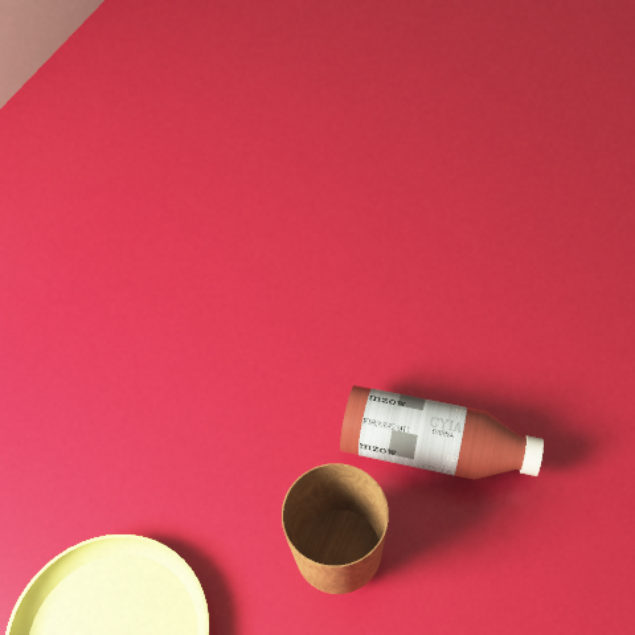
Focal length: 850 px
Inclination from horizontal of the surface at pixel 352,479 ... 88 deg
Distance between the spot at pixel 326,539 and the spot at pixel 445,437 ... 12.5 cm
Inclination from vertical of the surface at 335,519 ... 90 deg
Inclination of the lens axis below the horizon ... 58 deg
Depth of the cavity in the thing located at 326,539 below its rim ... 8.4 cm
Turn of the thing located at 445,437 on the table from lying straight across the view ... 14 deg
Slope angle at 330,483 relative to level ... 88 deg
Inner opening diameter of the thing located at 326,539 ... 7.3 cm
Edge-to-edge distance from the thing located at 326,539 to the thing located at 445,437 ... 3.8 cm
